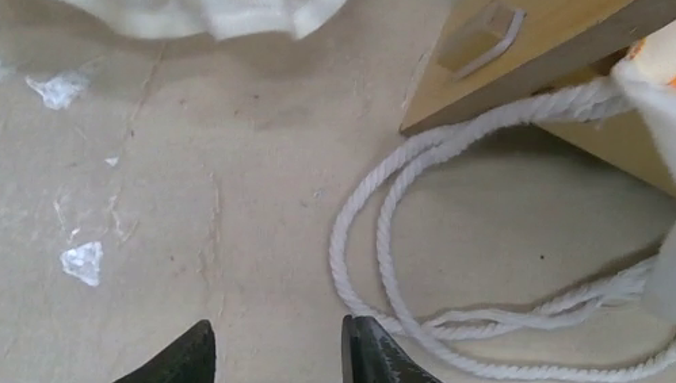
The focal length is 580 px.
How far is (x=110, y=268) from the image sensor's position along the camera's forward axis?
0.748 ft

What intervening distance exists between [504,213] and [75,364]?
193mm

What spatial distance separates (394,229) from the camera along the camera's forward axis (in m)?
0.253

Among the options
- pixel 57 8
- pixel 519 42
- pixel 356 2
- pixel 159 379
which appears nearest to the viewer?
pixel 159 379

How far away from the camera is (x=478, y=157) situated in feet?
0.862

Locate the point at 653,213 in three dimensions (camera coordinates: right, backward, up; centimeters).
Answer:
(14.9, -27.8, -1.1)

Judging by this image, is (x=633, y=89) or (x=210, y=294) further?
(x=210, y=294)

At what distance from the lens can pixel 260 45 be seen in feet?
0.809

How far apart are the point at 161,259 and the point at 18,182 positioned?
6.3 centimetres

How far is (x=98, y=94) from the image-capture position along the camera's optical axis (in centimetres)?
23.2

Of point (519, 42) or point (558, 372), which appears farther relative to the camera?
point (558, 372)

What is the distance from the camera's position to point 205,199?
0.779 feet

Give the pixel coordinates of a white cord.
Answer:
[549,108]

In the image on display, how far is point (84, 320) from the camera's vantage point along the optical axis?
224 mm

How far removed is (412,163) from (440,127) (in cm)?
2.0

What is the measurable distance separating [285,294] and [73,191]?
9.4cm

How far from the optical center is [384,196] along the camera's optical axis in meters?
0.253

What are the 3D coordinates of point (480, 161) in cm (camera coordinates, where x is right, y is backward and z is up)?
(6.3, -26.3, 1.3)
